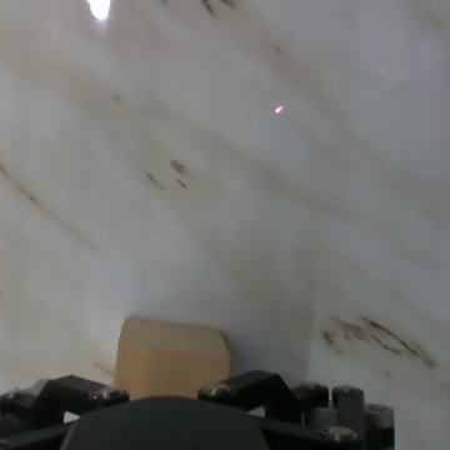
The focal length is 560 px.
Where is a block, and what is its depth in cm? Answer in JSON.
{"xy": [174, 358], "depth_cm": 29.3}
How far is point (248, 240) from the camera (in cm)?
35.2
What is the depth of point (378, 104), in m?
0.352
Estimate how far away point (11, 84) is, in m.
0.345
